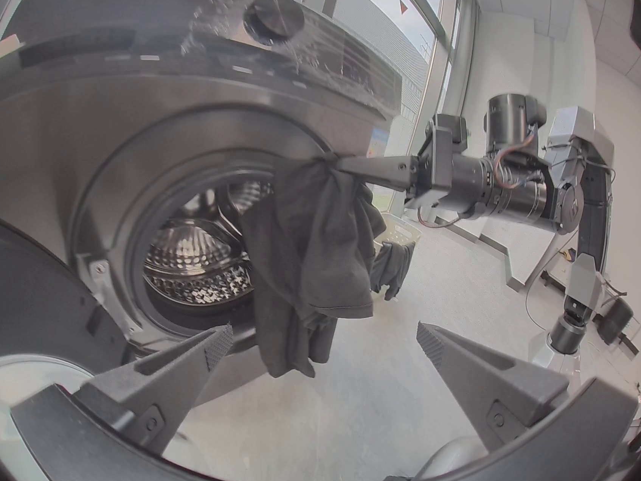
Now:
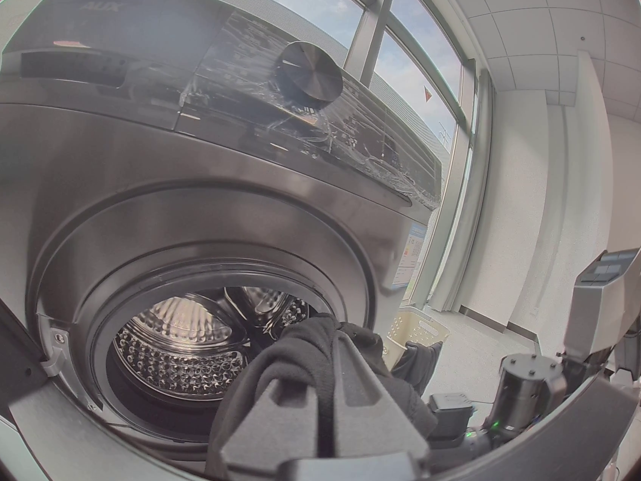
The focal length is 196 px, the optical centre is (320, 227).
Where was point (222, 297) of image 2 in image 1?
[218, 218]
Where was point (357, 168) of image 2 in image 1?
[320, 84]
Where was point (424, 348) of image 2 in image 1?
[398, 245]
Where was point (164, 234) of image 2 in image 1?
[182, 151]
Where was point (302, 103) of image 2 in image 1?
[272, 38]
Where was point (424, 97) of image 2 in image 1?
[399, 9]
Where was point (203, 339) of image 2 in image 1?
[208, 260]
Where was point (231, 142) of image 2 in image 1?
[223, 75]
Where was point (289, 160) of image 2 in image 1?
[267, 82]
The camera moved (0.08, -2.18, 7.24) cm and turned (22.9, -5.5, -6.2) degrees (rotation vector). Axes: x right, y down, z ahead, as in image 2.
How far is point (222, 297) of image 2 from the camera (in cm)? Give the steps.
Match in image 1: (218, 218)
Lens distortion: too large to triangulate
Depth by eye: about 44.0 cm
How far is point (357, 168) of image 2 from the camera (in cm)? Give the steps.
Match in image 1: (320, 84)
Lens distortion: too large to triangulate
Depth by eye: about 19.5 cm
